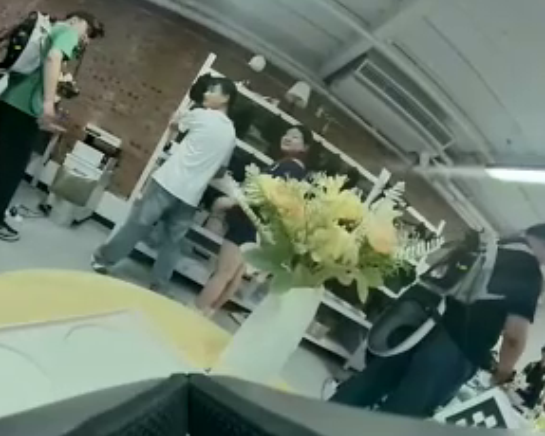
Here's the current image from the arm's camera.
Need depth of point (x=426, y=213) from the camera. 3.74 m
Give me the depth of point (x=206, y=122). 1.89 m
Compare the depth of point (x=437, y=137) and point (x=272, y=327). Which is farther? Point (x=437, y=137)
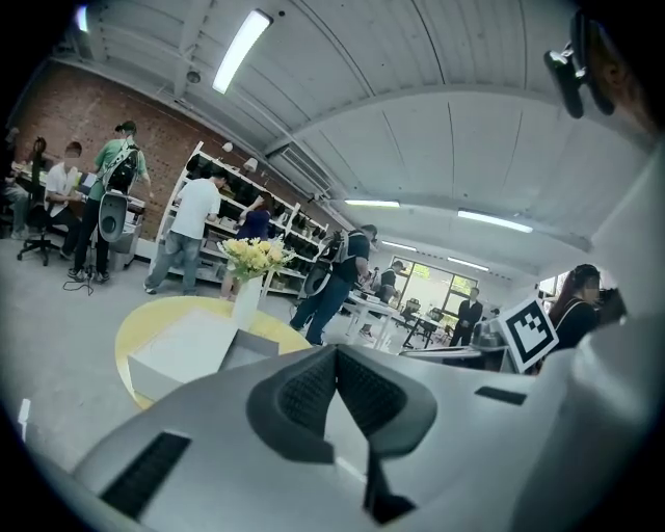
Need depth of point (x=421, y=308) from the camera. 4.94 m
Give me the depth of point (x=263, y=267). 0.45 m
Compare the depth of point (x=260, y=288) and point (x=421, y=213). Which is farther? Point (x=421, y=213)
